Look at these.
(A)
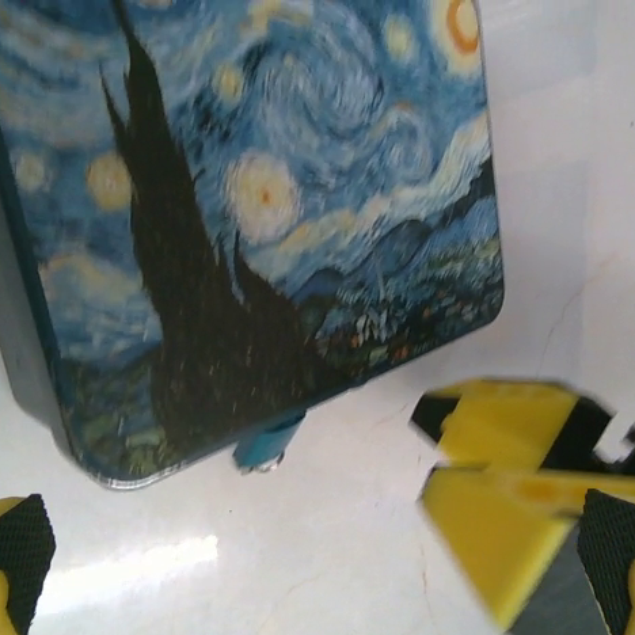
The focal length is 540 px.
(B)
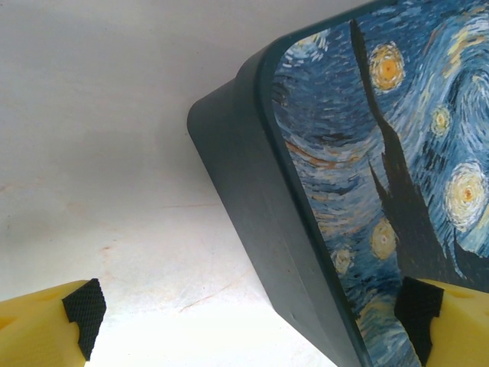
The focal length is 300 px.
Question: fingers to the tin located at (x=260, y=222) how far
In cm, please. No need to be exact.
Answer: Approximately 2 cm

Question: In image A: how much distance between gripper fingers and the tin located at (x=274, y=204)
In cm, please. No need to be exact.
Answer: Approximately 8 cm

